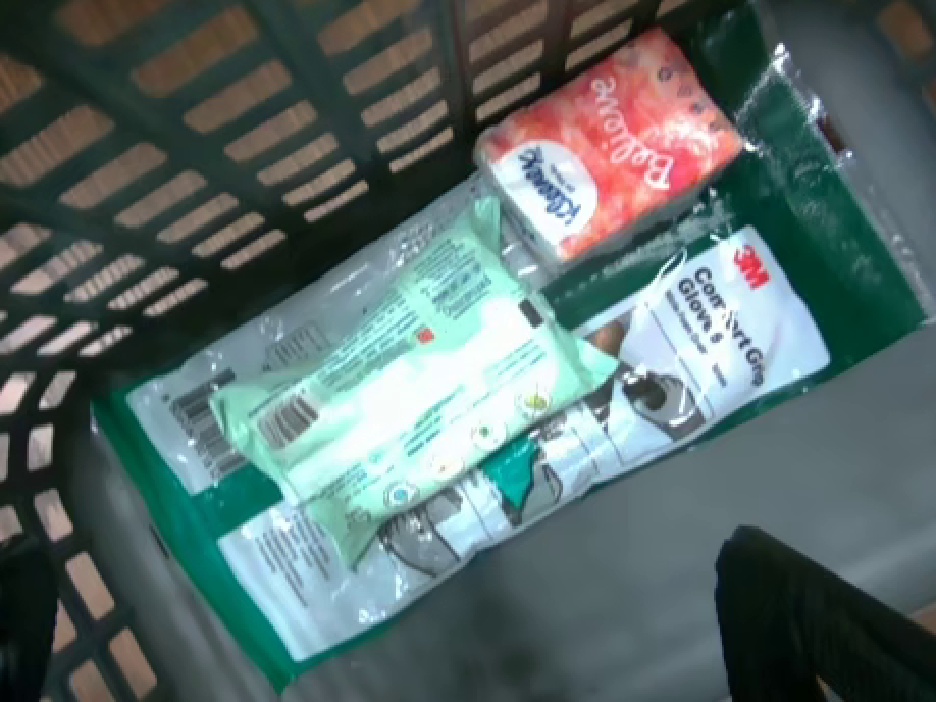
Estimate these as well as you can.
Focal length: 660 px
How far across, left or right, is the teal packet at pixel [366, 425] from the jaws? 1.2 centimeters to the left.
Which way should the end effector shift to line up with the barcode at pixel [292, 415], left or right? Left.
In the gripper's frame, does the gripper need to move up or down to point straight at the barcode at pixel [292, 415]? Down.
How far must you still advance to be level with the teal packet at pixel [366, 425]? 12.7 centimeters.
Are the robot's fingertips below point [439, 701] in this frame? No.
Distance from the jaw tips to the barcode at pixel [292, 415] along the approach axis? 13.1 centimeters.
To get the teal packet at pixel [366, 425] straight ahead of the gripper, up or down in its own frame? Down.
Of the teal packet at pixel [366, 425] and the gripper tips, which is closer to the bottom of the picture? The gripper tips.
